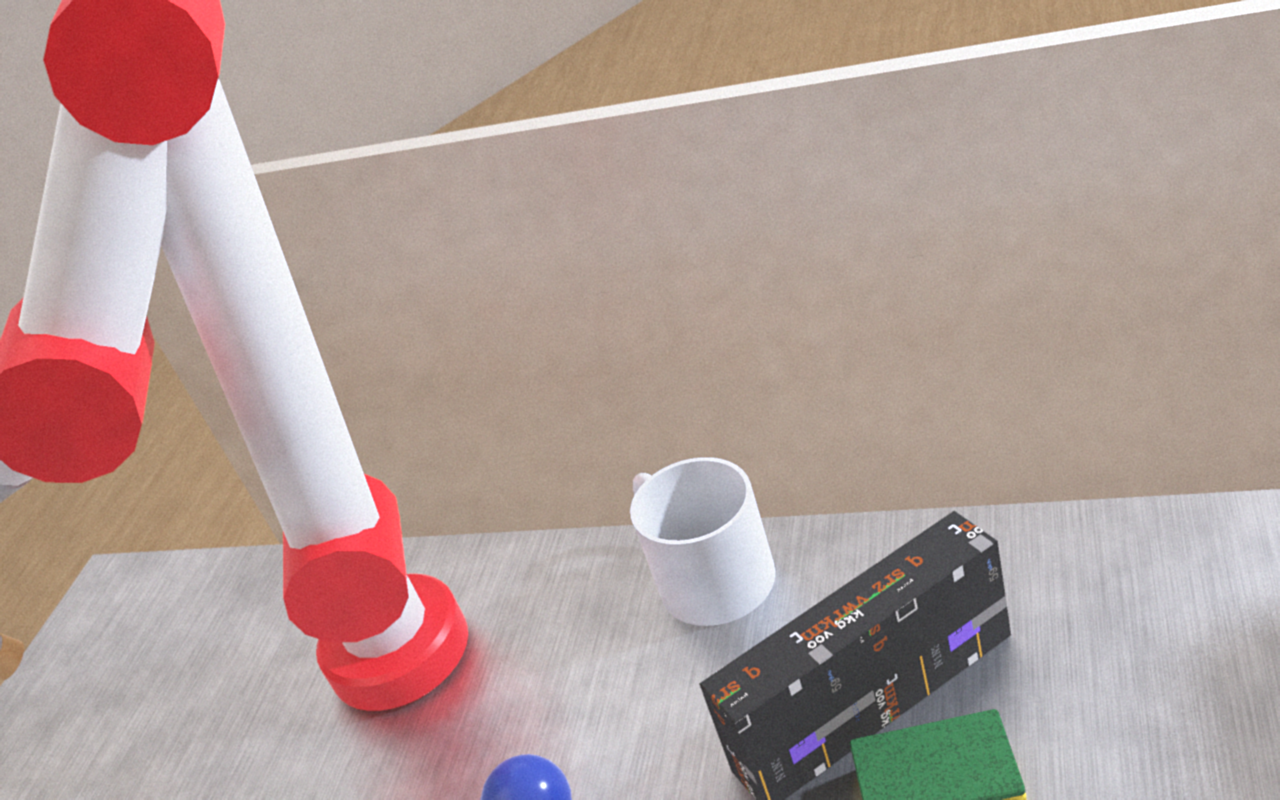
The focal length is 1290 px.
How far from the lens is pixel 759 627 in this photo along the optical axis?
90.3 centimetres

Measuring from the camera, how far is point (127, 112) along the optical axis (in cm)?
66.9

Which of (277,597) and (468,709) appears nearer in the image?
(468,709)

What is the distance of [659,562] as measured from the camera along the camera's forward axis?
89.3 cm

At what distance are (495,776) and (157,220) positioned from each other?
383 millimetres

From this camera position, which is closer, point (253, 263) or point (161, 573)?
point (253, 263)

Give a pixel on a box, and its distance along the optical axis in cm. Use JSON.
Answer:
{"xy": [859, 658], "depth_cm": 76.7}

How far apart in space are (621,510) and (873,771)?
0.61 metres

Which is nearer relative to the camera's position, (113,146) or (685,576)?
(113,146)

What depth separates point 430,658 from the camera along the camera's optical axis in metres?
0.92

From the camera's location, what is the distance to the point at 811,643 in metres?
0.76

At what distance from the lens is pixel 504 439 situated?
130.6 centimetres

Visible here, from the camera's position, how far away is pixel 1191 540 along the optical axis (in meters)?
0.86

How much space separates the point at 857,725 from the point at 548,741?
0.21 metres

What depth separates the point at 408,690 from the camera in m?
0.92

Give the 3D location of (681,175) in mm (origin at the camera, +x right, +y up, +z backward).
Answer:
(34, 186, -1069)

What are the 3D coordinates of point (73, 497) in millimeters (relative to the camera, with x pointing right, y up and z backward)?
(-1312, -226, -2993)

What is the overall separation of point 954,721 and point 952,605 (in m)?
0.07
